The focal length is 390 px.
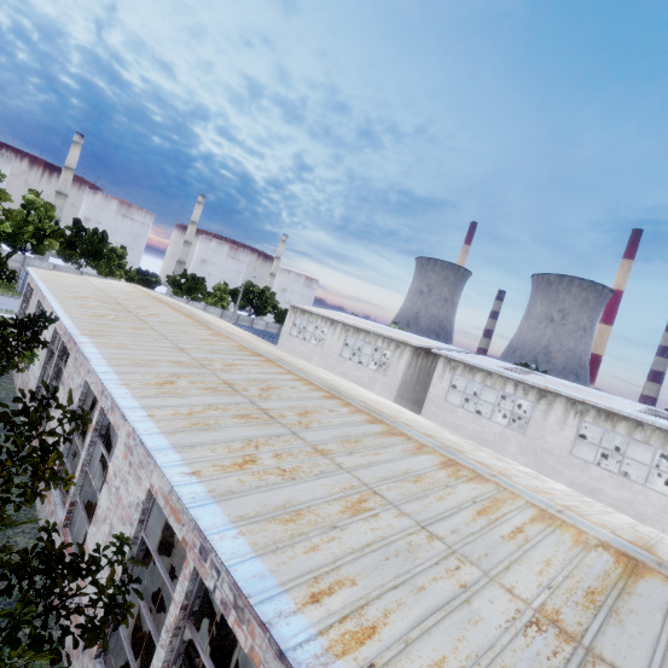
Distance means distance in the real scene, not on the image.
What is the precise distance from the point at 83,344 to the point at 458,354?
2450cm

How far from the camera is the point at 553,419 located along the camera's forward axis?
22.4 meters

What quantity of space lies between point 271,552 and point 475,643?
7.90 feet

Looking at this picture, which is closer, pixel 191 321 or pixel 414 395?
pixel 191 321

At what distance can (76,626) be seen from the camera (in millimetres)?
3482

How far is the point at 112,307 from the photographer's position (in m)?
17.9

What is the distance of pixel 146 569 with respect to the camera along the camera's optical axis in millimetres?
10469

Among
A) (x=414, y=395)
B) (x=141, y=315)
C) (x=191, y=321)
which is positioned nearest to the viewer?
(x=141, y=315)

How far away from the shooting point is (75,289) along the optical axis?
20.4 metres

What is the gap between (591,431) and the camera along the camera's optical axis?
34570 millimetres

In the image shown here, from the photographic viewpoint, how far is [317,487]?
6496 millimetres

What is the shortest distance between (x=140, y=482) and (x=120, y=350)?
5740mm

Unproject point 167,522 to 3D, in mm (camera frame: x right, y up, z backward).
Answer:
(-5386, -6090, -12611)

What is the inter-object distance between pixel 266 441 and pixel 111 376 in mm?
4405

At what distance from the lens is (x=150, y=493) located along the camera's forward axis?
22.1ft

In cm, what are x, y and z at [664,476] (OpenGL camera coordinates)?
(2596, -1120, -3076)

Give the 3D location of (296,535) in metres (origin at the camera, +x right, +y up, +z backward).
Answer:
(-0.50, -2.67, -5.18)

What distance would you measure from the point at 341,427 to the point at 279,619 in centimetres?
571

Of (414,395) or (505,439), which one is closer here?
(505,439)

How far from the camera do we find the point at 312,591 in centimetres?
433

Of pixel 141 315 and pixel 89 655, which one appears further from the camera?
pixel 141 315

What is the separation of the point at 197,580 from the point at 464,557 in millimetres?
3732

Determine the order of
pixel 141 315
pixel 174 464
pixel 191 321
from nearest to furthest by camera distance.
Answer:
pixel 174 464 → pixel 141 315 → pixel 191 321
